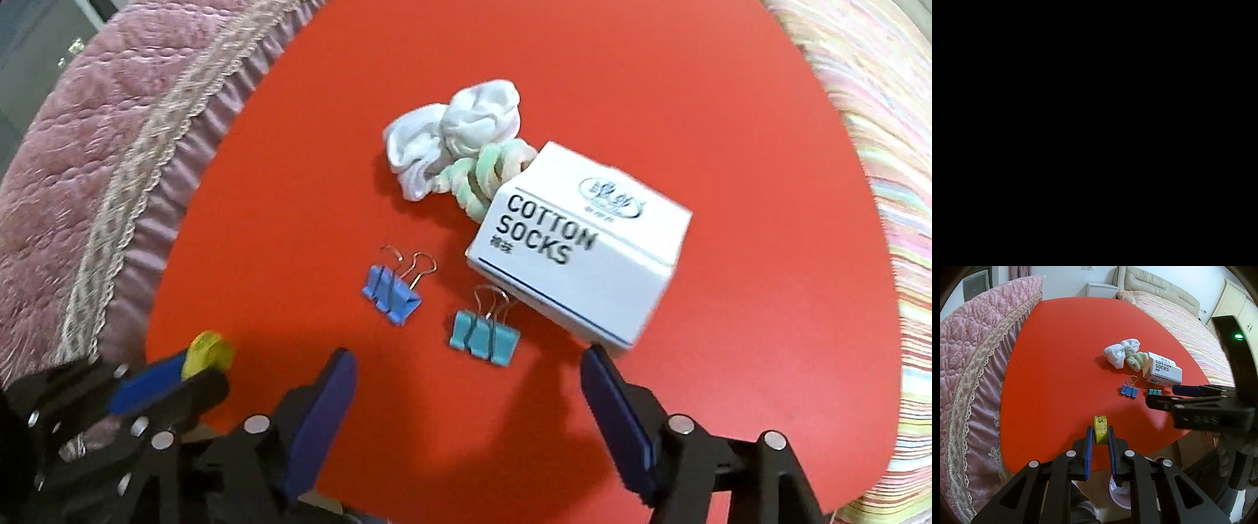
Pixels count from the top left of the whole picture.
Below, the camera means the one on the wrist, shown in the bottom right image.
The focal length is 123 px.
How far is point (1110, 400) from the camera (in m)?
0.18
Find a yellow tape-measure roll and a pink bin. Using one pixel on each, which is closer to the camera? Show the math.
Yellow tape-measure roll: pixel (1099, 429), depth ≈ 11.3 cm
Pink bin: pixel (1119, 492), depth ≈ 45.8 cm
Comparison: 11.3 < 45.8
Answer: yellow tape-measure roll
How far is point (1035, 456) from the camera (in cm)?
12.7
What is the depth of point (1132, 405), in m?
0.18
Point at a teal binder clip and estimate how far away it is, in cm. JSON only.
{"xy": [1154, 391], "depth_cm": 19.2}
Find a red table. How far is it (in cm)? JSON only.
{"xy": [1062, 361], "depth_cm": 21.1}
